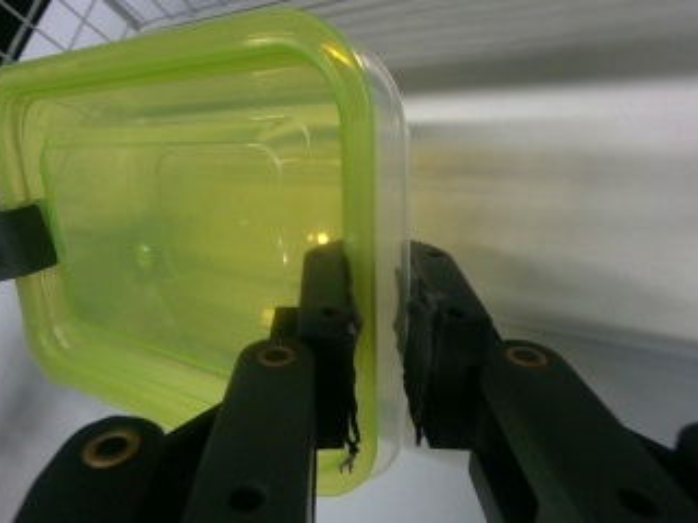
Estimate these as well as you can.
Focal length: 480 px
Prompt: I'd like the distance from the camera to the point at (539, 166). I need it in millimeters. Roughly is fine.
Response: roughly 153 mm

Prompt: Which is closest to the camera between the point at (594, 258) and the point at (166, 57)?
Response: the point at (166, 57)

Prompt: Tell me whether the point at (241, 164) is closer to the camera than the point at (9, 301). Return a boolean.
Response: true

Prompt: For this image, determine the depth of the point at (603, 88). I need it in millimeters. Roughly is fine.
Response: roughly 153 mm

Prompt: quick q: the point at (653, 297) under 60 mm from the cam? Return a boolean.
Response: false

